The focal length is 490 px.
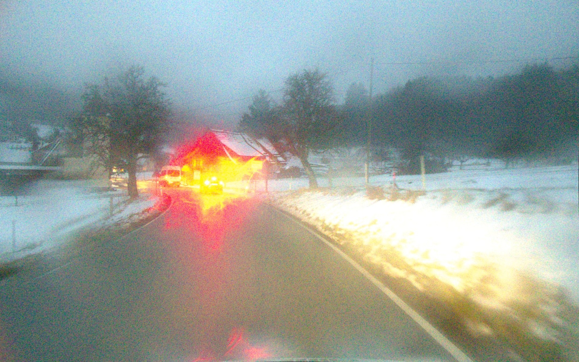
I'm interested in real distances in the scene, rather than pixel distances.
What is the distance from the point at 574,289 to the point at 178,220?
54.6 feet

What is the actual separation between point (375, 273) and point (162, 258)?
4.22m

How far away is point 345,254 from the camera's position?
10264 mm

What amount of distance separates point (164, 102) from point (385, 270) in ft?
124

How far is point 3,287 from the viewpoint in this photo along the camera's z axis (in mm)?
7443

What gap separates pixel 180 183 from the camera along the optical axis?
63.8 meters

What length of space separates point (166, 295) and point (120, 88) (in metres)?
37.9

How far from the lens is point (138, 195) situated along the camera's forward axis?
4383 centimetres

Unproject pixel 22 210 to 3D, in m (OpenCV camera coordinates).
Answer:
(-23.59, 2.65, 42.28)

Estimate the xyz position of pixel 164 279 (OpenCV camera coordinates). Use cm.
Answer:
(-207, 153, 773)

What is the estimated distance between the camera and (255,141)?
40638mm

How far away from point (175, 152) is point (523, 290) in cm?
7035

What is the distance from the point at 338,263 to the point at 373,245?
1.19m

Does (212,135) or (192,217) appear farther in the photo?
(212,135)

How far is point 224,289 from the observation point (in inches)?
276

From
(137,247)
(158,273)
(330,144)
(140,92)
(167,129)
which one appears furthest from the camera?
(167,129)

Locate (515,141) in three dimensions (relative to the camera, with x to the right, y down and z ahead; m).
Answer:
(31.95, -5.03, 70.37)

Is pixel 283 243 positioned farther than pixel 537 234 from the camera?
Yes

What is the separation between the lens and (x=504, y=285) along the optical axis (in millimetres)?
5393

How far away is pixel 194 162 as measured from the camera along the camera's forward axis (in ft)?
239

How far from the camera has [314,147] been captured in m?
29.7

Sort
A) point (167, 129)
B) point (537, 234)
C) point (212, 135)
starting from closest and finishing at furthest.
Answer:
point (537, 234), point (167, 129), point (212, 135)

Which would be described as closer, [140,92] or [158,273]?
[158,273]
